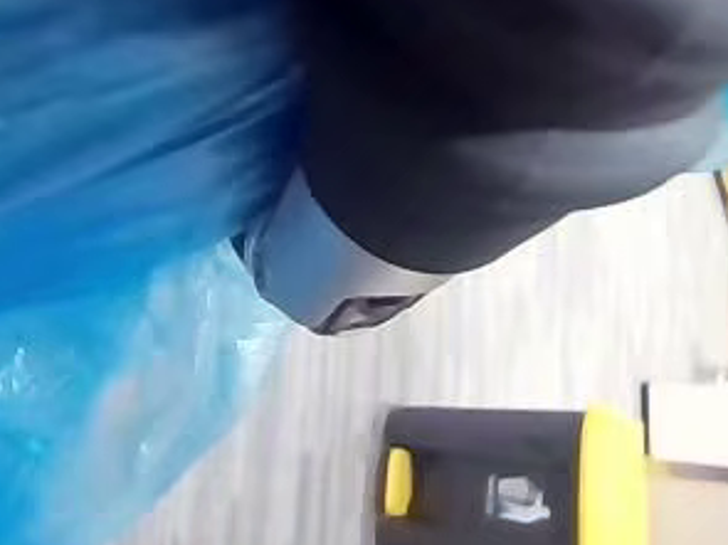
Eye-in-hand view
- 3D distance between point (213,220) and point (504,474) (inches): 54.0
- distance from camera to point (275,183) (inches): 3.5
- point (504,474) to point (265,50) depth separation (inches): 51.6
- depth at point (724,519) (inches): 58.9
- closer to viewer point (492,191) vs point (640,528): point (492,191)
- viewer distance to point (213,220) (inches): 3.7
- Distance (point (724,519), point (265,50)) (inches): 64.6
